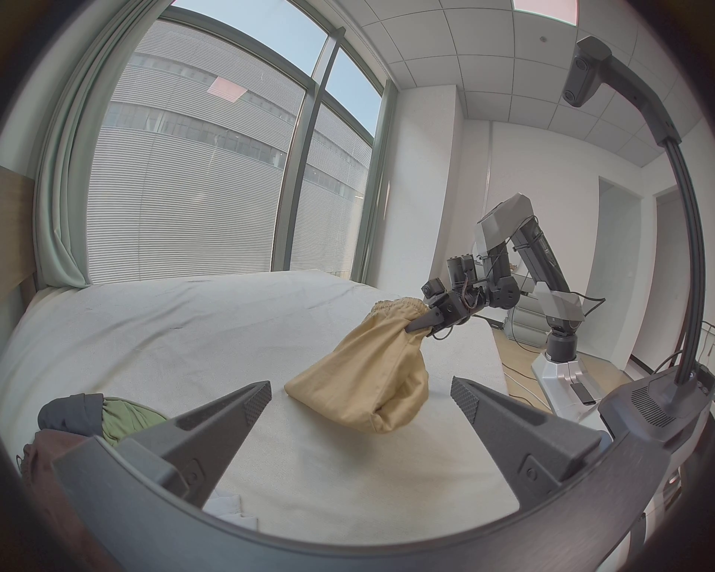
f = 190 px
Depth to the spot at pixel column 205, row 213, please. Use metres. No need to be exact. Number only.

0.97

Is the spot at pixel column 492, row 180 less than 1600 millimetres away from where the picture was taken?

no

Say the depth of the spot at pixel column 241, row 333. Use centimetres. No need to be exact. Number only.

50

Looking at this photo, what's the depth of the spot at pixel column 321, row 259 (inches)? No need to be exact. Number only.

76

